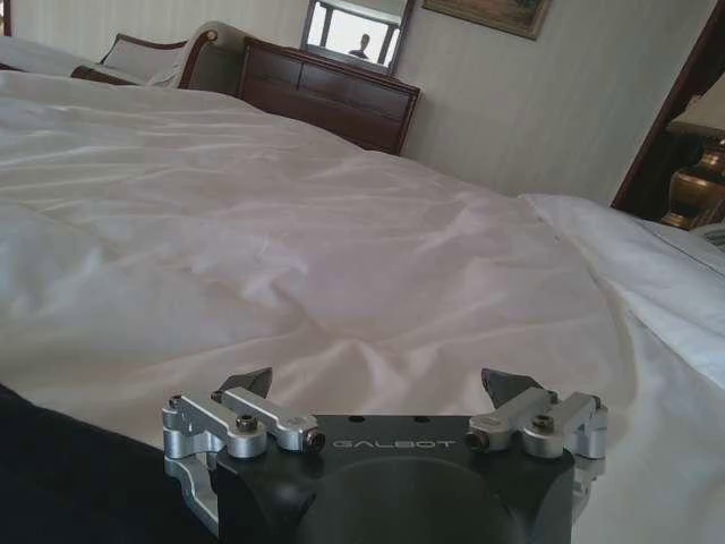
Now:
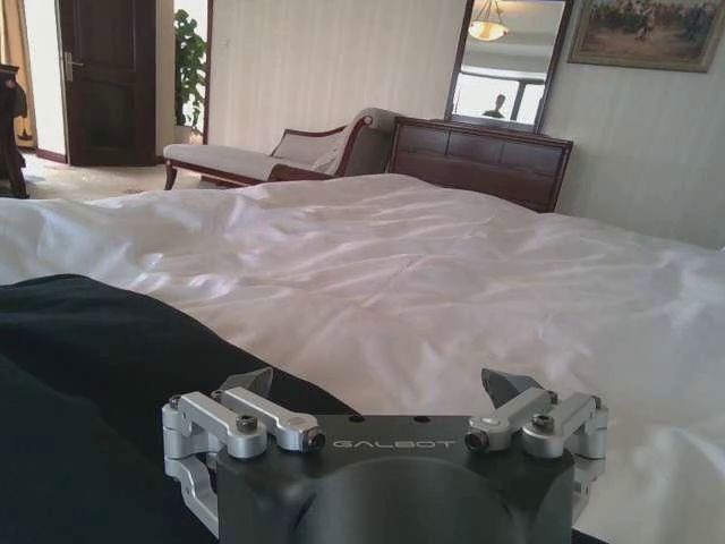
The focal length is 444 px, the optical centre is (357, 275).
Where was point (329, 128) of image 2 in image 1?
[171, 41]
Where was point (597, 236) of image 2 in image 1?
[404, 173]
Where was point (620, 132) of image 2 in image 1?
[463, 86]
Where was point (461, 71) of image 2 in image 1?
[319, 1]
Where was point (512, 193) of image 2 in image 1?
[361, 135]
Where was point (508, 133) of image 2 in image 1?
[360, 71]
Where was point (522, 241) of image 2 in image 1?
[319, 169]
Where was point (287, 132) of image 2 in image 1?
[119, 37]
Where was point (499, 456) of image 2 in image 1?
on the gripper
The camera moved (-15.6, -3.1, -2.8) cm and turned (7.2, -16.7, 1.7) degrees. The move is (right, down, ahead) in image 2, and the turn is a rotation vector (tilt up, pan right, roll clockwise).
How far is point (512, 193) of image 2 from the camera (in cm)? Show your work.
In image 1: (361, 135)
Lens distortion: small
Without the rotation = (361, 135) rotated by (-7.2, 16.7, -1.7) degrees = (489, 188)
Shift in x = 489 − 512 = -23 px
Pixels from centre = 489 − 357 = 132 px
Depth = (focal length × move right − pixels from centre × move ahead) / shift = (444 × (-15.6) − 132 × (-2.8)) / (-23) = (-6926.4 − (-369.6)) / (-23) = -6556.8 / (-23) = 285.1 cm
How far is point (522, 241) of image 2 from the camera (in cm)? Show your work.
In image 1: (319, 169)
Lens distortion: small
Without the rotation = (319, 169) rotated by (-7.2, 16.7, -1.7) degrees = (447, 225)
Shift in x = 447 − 522 = -75 px
Pixels from centre = 447 − 357 = 90 px
Depth = (focal length × move right − pixels from centre × move ahead) / shift = (444 × (-15.6) − 90 × (-2.8)) / (-75) = (-6926.4 − (-252)) / (-75) = -6674.4 / (-75) = 89.0 cm
